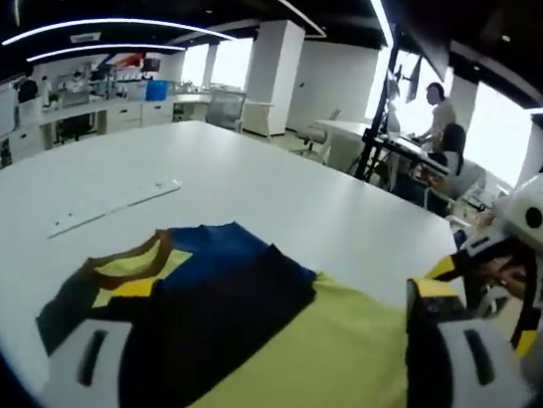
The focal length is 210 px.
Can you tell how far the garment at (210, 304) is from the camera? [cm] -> About 20 cm.
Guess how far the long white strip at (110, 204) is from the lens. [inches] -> Looks like 12 in.
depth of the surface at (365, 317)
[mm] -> I'd say 204 mm.
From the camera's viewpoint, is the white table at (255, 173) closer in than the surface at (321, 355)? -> no
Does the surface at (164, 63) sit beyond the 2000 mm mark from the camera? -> yes
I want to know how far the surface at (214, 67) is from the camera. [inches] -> 208 in or so.
